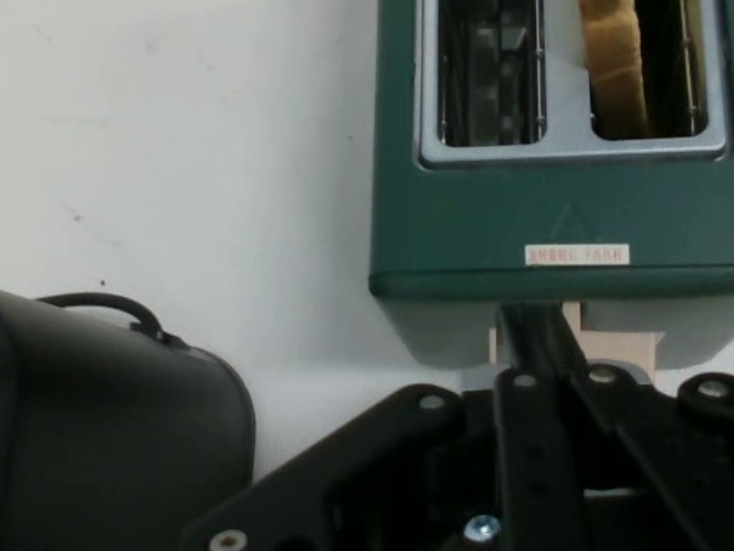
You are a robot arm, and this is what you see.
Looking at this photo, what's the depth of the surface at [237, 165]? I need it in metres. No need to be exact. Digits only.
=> 0.46
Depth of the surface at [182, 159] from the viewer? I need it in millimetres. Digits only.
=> 469
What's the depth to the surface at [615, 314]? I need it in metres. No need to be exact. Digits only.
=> 0.28
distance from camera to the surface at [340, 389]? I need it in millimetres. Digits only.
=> 421
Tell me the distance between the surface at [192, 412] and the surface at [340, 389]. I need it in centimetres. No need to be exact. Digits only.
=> 9
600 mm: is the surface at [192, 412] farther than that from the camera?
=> No.
